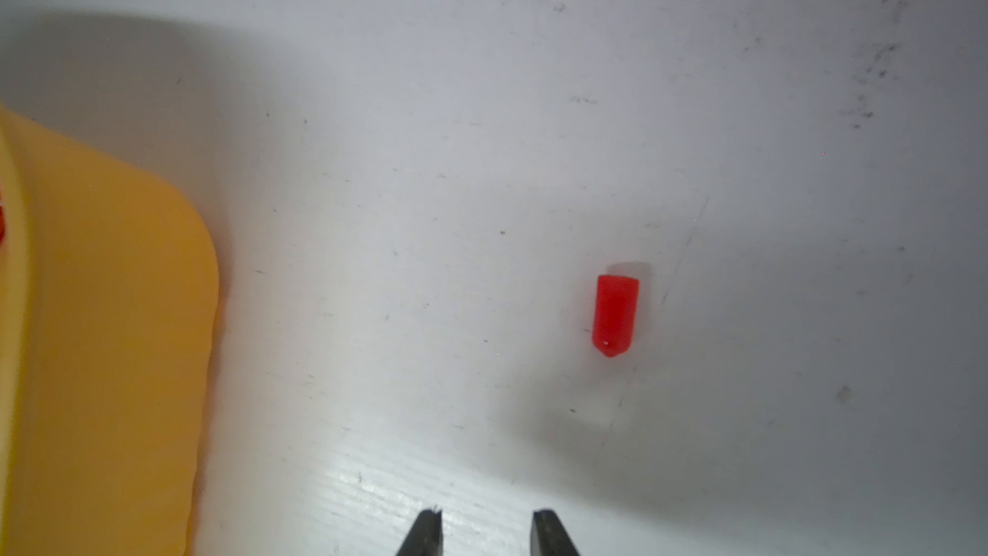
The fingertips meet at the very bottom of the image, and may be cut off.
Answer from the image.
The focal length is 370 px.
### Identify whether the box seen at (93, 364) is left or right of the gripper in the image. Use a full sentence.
Relative to my fingers, the box seen at (93, 364) is on my left.

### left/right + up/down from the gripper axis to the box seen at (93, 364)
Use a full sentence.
In the gripper frame, pointing the fingers straight at the box seen at (93, 364) calls for a shift of 104 mm left and 34 mm up.

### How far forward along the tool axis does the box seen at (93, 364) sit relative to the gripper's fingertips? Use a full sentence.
Ignoring sideways offset, the box seen at (93, 364) is ahead of the fingertips along the tool axis by 20 mm.

